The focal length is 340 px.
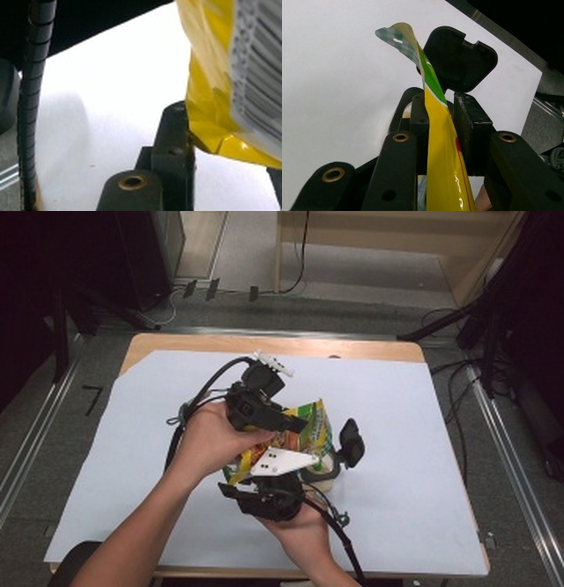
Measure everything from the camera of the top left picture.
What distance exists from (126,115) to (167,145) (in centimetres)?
21.5

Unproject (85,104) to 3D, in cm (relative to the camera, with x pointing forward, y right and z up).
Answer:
(33.0, -4.9, 0.1)

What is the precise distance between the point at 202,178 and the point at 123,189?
0.17 metres

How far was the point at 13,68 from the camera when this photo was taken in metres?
0.29

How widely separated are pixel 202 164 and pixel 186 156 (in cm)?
16.2

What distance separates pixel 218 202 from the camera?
21.3 cm

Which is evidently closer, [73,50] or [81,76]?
[81,76]

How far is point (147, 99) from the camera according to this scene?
30.6cm

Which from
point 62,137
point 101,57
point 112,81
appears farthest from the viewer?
point 101,57

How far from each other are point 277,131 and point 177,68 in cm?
26.4

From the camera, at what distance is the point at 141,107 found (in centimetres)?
30.1

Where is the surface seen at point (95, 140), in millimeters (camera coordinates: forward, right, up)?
(293, -36, -29)

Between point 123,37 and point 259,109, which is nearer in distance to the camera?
point 259,109

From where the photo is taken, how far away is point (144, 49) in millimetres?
363

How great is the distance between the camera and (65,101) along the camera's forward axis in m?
0.34

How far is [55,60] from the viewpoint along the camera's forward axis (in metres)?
0.41

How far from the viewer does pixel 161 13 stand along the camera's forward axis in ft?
1.33

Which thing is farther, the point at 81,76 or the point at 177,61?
the point at 81,76

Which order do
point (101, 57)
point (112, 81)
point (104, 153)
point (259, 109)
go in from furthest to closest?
point (101, 57), point (112, 81), point (104, 153), point (259, 109)

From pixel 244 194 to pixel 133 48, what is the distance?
0.21 metres

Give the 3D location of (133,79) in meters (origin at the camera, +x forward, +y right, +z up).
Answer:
(0.333, -0.006, 0.025)

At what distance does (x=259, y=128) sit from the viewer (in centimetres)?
6.7

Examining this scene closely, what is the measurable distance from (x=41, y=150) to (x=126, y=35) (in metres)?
0.16
